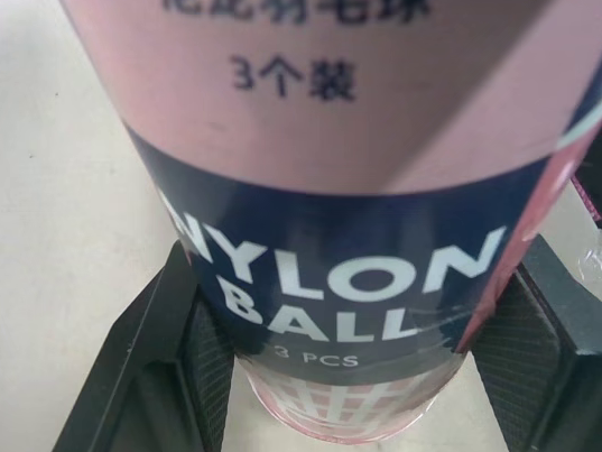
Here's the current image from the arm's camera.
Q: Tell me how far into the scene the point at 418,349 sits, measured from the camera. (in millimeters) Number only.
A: 62
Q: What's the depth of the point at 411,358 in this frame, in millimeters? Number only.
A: 63
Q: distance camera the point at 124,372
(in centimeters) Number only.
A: 5.9
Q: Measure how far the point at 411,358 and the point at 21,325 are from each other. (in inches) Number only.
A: 4.6
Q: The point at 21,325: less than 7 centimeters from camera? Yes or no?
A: No.
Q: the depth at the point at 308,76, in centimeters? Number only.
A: 3.6
